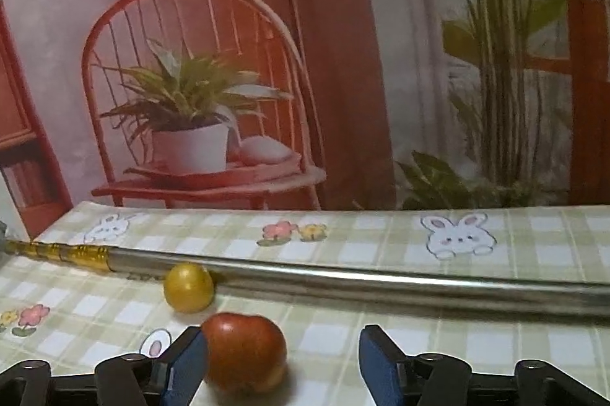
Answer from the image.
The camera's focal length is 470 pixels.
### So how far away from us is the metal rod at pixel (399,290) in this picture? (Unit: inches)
14.5

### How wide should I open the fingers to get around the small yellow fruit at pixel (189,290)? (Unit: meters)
0.047

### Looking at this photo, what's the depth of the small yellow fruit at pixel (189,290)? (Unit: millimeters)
411

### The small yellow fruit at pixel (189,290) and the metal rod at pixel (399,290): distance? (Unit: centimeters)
18.4

